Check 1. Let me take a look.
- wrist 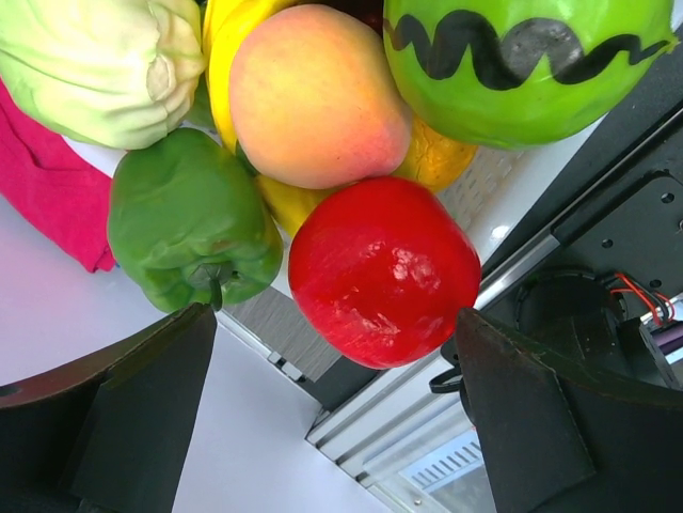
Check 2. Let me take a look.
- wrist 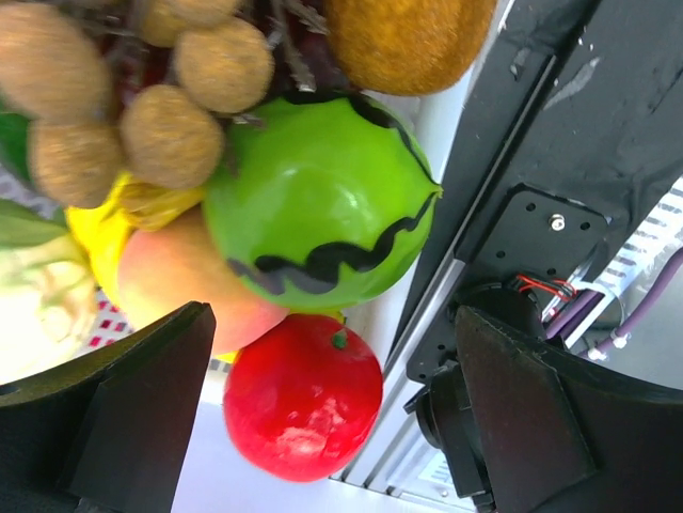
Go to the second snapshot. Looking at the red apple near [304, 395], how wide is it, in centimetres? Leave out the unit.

7.2

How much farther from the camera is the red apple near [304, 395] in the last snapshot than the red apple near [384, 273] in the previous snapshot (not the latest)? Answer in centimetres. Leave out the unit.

2.7

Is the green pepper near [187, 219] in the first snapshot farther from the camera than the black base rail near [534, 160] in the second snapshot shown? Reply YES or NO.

NO.

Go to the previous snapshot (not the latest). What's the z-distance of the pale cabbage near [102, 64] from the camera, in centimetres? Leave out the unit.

15.9

